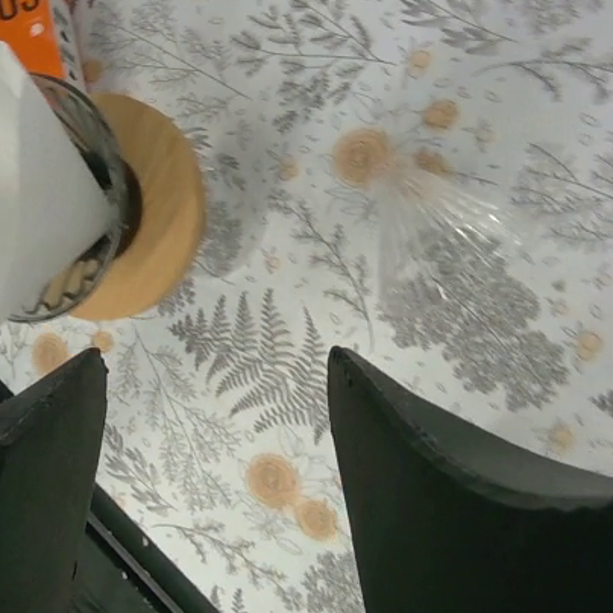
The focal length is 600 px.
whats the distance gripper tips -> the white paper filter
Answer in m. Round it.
0.12
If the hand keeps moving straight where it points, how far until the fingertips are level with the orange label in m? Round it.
0.37
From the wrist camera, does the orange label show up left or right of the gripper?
left
